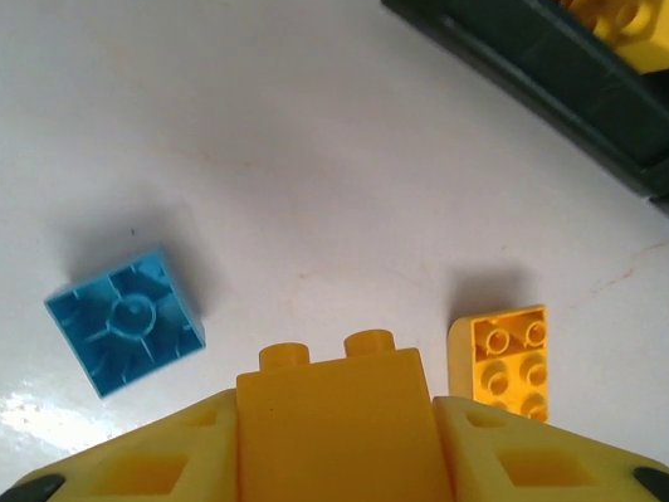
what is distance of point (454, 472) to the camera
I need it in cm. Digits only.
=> 8
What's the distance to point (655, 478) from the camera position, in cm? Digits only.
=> 6
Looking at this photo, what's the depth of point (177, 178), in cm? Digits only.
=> 16
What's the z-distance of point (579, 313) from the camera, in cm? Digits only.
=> 21
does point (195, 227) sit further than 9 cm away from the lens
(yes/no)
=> yes
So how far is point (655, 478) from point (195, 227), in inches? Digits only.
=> 5
